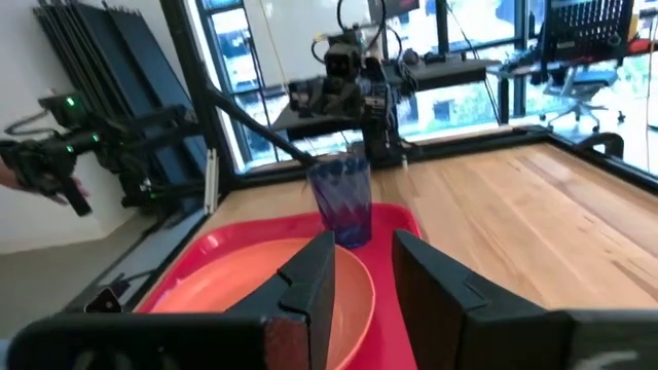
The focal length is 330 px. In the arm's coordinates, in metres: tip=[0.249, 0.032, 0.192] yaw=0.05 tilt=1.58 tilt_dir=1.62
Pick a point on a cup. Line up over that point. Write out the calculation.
Cup: at (342, 198)
Going straight down, the gripper lands: below the picture
Gap right in the picture: about -0.018 m
Gap up in the picture: about 0.317 m
Picture right, in the arm's axes = (cos(yaw), sin(yaw)) = (cos(0.05), sin(0.05)) = (0.999, 0.050)
Picture up, in the arm's axes = (-sin(yaw), cos(yaw)) = (-0.050, 0.999)
Move = gap right * picture right + gap up * picture up = -0.018 * (0.999, 0.050) + 0.317 * (-0.050, 0.999) = (-0.034, 0.316) m
New position = tip + move = (0.249, 0.032) + (-0.034, 0.316) = (0.215, 0.348) m
Distance to move = sqrt((-0.034)^2 + 0.316^2) = 0.318 m
Lined up already (within 0.02 m)? 0.318 >= 0.02, so no
